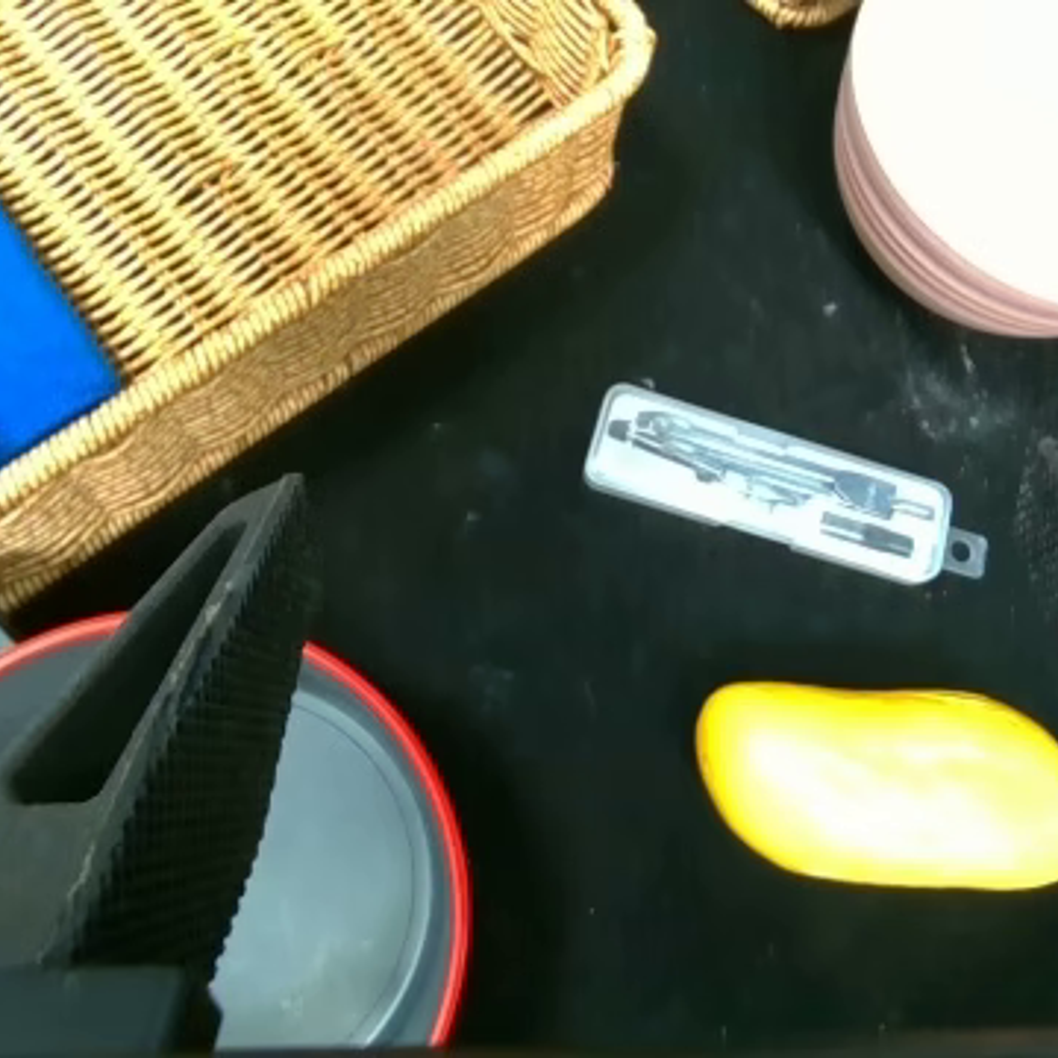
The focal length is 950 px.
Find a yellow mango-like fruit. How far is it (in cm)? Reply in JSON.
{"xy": [886, 789], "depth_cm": 26.7}
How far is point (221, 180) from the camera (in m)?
0.322
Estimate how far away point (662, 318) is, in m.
0.343
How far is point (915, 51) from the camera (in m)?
0.303
